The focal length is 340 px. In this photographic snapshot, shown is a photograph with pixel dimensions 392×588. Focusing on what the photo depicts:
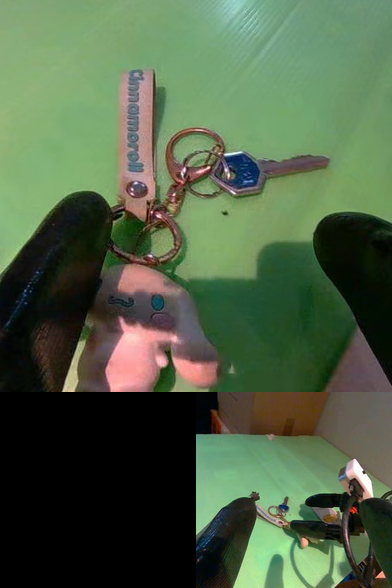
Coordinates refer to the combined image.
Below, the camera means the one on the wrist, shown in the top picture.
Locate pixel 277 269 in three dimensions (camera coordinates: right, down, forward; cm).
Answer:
(2.7, 2.5, 11.5)

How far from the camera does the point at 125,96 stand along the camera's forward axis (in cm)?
13.7

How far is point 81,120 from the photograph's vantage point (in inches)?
5.60

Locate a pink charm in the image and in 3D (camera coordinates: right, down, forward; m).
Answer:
(142, 332), at (-0.014, 0.035, 0.088)

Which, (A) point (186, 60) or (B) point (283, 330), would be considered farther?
(A) point (186, 60)

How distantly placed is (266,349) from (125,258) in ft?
0.169

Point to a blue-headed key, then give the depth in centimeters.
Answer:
(258,169), 12.9 centimeters

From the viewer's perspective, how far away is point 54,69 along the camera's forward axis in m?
0.160

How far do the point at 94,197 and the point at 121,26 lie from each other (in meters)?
0.123

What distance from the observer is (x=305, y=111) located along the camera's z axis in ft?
0.489

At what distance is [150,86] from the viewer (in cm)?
13.9

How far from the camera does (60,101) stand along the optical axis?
0.485 feet

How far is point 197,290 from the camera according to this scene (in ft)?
0.370

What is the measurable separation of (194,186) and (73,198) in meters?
0.051

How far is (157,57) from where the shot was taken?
6.47 inches

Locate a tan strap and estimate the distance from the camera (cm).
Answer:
(130,130), 13.1 cm

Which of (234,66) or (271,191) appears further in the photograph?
(234,66)

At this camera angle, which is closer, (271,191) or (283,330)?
(283,330)

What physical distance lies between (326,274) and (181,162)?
6.4cm

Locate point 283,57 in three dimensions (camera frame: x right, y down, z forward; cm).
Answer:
(4.3, -6.8, 16.8)
